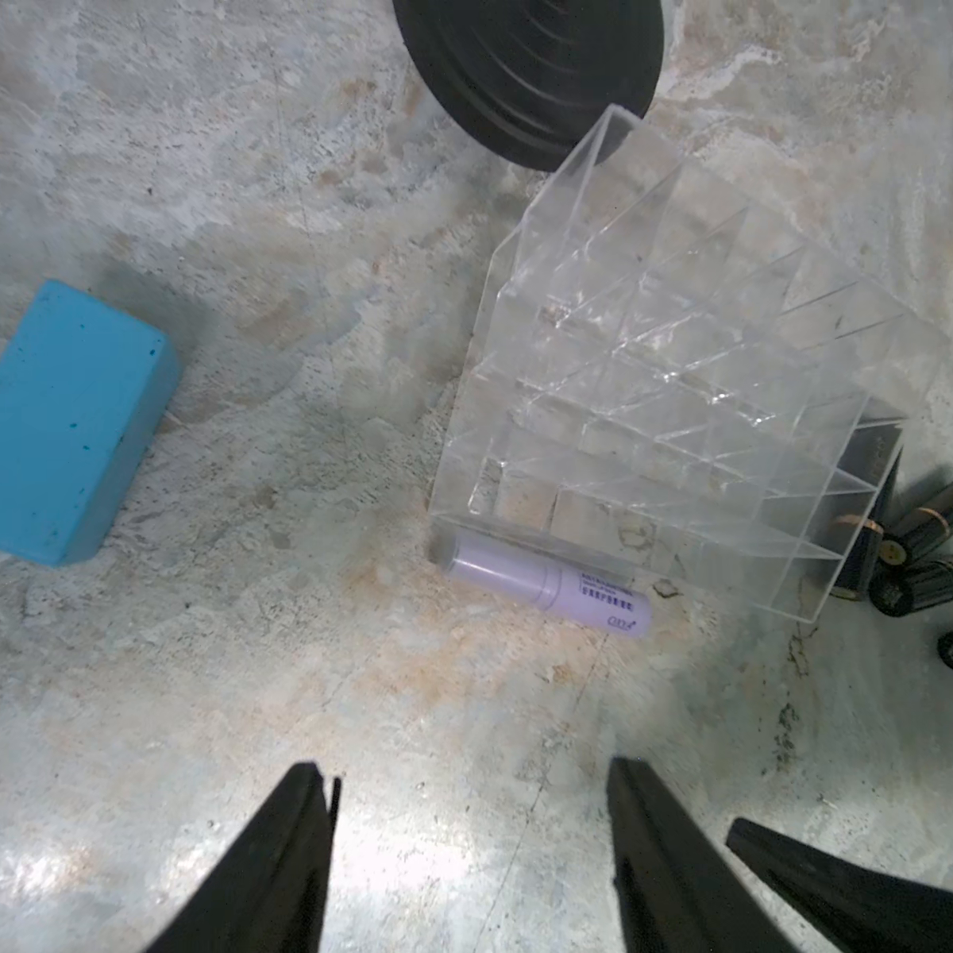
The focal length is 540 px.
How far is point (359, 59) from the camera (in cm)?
18.4
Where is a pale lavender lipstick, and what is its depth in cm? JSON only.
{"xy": [549, 581], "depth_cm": 18.2}
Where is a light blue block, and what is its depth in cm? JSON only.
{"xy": [46, 430], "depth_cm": 12.1}
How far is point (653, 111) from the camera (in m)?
0.23
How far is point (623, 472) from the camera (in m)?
0.22
